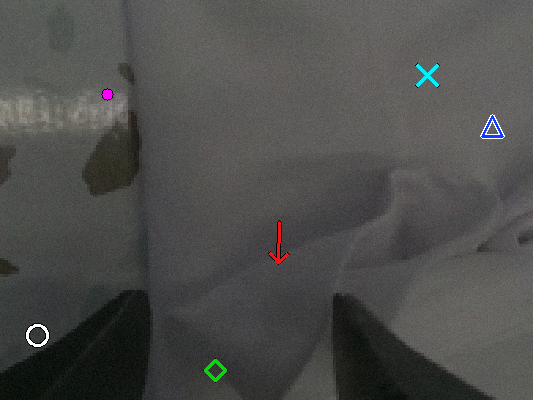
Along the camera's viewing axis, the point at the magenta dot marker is 7 in out.
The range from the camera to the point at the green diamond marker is 7 in.
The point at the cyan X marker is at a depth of 9 in.
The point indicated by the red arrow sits 7 in from the camera.
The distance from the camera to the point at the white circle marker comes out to 7 in.
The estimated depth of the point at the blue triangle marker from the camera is 9 in.
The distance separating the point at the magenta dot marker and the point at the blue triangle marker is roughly 6 in.
